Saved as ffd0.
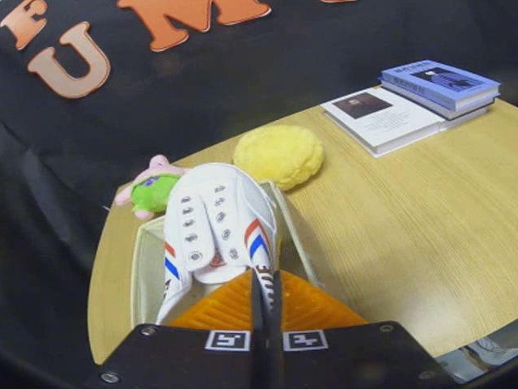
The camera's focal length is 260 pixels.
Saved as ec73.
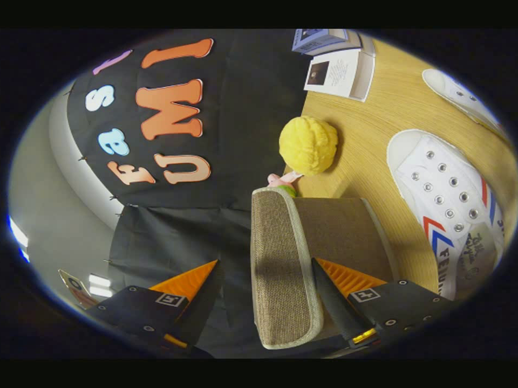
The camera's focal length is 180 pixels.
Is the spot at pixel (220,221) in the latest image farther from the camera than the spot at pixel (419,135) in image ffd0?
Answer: Yep.
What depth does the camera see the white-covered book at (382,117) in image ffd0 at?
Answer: 50.7 cm.
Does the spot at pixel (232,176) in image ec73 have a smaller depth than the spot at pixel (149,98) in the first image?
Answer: Nope.
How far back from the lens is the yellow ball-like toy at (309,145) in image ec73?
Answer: 31.9 cm.
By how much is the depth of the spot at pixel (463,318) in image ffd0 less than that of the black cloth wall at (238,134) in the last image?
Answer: 56.0 cm.
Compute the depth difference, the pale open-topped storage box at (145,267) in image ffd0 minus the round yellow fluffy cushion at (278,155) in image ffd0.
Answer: -14.7 cm.
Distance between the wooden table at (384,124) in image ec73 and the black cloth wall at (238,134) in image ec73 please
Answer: 66.7 cm.
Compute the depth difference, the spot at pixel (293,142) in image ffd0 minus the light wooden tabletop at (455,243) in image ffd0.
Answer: 16.3 cm.
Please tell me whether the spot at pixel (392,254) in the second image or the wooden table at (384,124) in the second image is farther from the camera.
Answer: The wooden table at (384,124) in the second image.
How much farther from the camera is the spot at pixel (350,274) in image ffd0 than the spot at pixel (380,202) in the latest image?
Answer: 12.2 cm.
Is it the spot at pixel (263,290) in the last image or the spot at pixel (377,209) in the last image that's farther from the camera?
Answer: The spot at pixel (377,209) in the last image.
